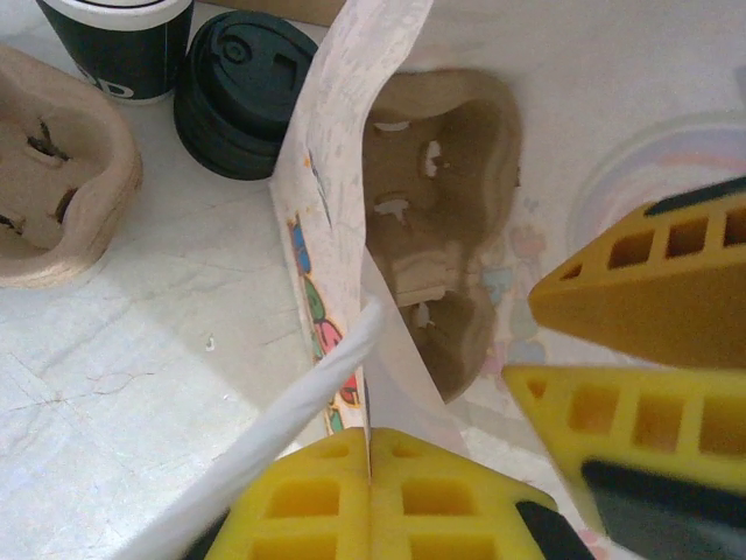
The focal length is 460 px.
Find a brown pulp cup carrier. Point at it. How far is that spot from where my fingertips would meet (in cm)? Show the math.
Where the fingertips would meet: pixel (370, 455), depth ≈ 9.3 cm
Brown pulp cup carrier: pixel (71, 166), depth ≈ 25.7 cm
Ahead = object depth - fingertip depth = 25.7 - 9.3 = 16.4 cm
Right of the fingertips ≈ -16.8 cm
Down from the fingertips ≈ -10.0 cm
Distance = √(ahead² + right² + down²) = √(16.4² + (-16.8)² + (-10.0)²) = 25.5 cm
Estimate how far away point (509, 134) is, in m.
0.224
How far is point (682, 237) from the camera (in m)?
0.102
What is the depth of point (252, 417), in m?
0.299
